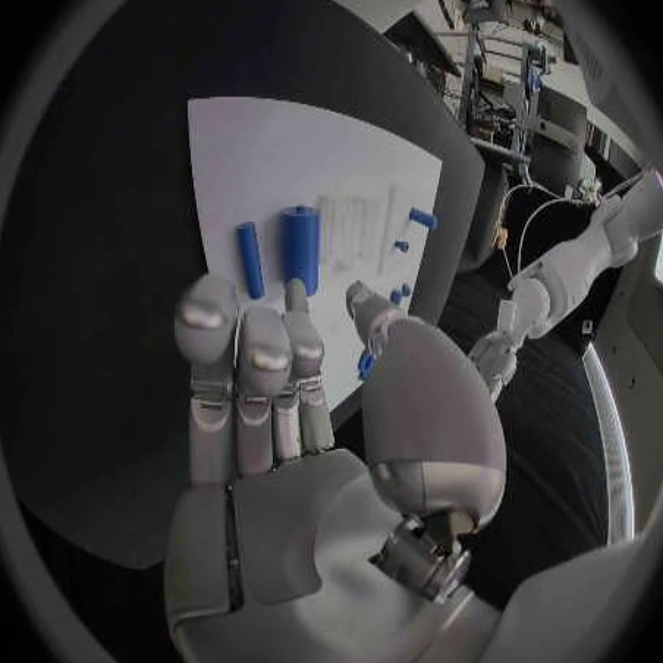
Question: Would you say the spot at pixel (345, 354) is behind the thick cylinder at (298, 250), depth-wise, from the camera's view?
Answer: Yes.

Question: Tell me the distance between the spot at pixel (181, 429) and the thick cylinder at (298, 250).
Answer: ~0.195m.

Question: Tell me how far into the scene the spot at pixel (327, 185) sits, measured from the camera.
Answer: ~0.171m.

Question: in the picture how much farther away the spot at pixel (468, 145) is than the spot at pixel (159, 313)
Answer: ~0.213m.

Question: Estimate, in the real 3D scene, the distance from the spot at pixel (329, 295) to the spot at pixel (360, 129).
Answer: ~0.156m.

